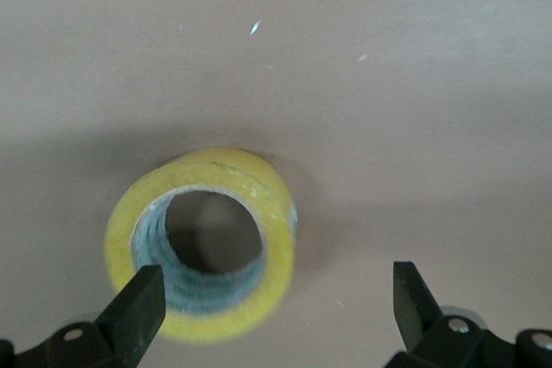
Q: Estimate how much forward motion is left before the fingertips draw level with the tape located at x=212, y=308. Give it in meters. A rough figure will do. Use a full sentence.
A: Moving straight along its axis, the tool tip reaches the level of the tape located at x=212, y=308 after 0.06 meters.
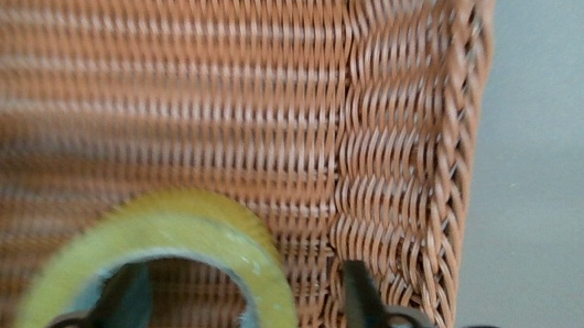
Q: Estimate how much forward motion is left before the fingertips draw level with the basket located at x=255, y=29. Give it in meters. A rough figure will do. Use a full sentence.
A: Moving straight along its axis, the tool tip reaches the level of the basket located at x=255, y=29 after 0.05 meters.
